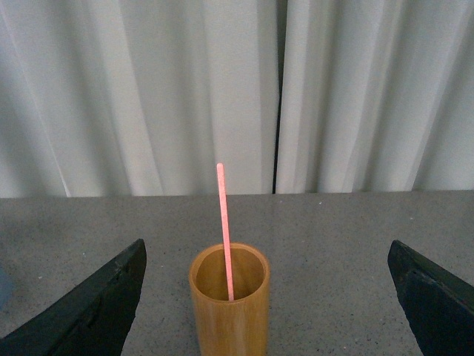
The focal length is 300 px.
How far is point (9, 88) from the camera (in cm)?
55.7
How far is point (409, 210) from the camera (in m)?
0.594
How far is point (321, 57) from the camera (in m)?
0.526
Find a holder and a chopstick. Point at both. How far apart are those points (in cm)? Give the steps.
Holder: pixel (227, 320), depth ≈ 26.6 cm
Chopstick: pixel (224, 231), depth ≈ 31.1 cm
Gap across the image ≈ 7.4 cm
Depth gap = 31.1 − 26.6 = 4.5 cm
Distance = √(gap across the image² + depth gap²) = √(7.4² + 4.5²) = 8.7 cm
